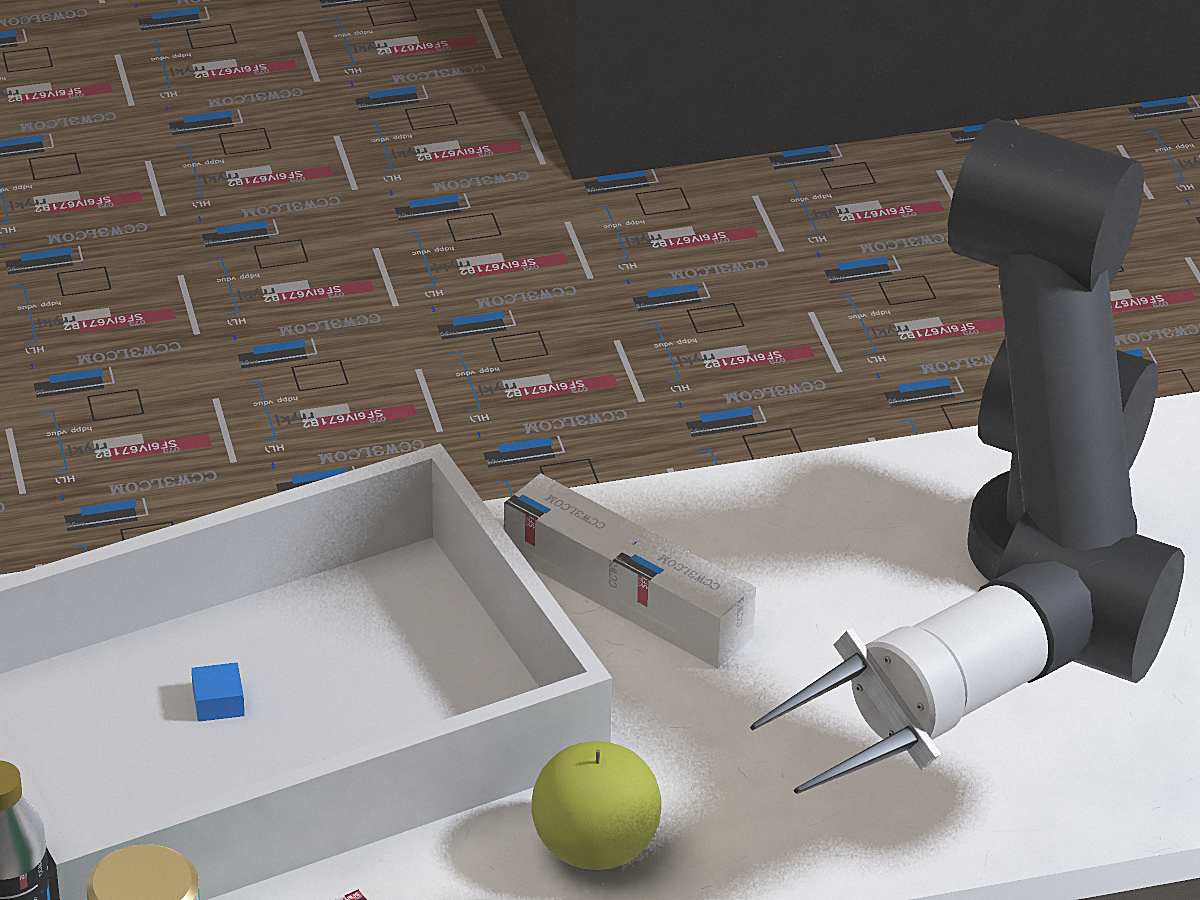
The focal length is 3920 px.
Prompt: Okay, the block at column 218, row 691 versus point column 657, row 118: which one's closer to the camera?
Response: the block at column 218, row 691

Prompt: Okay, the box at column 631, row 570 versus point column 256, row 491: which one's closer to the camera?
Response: the box at column 631, row 570

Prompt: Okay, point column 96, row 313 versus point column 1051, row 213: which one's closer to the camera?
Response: point column 1051, row 213

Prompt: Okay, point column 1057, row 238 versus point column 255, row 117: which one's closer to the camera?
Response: point column 1057, row 238

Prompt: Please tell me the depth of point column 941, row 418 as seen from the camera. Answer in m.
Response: about 4.3 m

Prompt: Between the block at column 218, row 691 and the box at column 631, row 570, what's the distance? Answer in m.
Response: about 0.3 m

